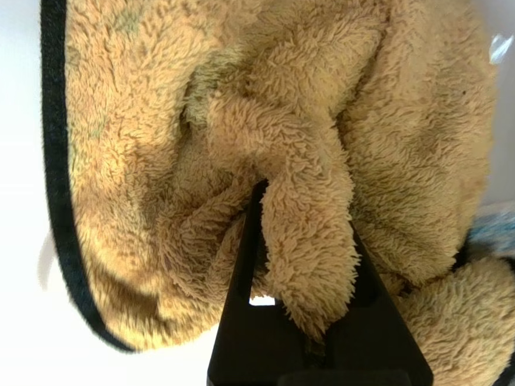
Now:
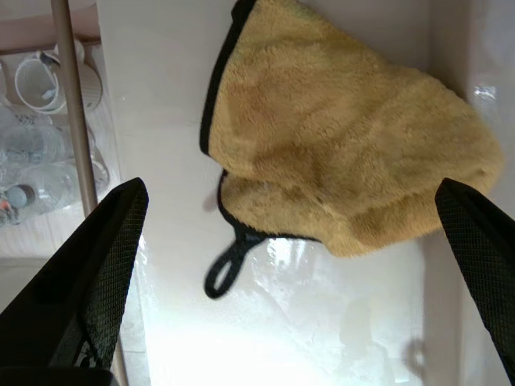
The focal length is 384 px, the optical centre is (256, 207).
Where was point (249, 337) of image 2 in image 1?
out of view
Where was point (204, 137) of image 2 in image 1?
[57, 80]
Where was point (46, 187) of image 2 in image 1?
out of view
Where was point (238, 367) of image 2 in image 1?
out of view
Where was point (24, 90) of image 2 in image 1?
out of view
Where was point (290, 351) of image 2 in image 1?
out of view
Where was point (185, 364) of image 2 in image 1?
out of view
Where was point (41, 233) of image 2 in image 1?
out of view
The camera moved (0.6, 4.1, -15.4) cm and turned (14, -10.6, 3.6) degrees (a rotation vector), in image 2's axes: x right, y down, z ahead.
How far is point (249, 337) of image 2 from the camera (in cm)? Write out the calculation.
Same point in image 1: out of view, so can't triangulate
Estimated depth ≈ 29.2 cm
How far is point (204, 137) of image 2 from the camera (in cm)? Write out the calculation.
Same point in image 1: (57, 80)
Lens distortion: small
With the camera's turn undone = (57, 80) rotated by (-14, 10.6, -3.6) degrees = (143, 193)
Disparity in x = 143 - 204 = -61 px
Pixels from centre = 143 - 256 = -113 px
Depth = (focal length × move right - pixels from centre × move ahead) / disparity = (384 × 0.6 - (-113) × (-15.4)) / (-61) = (230.4 - 1740.2) / (-61) = -1509.8 / (-61) = 24.8 cm
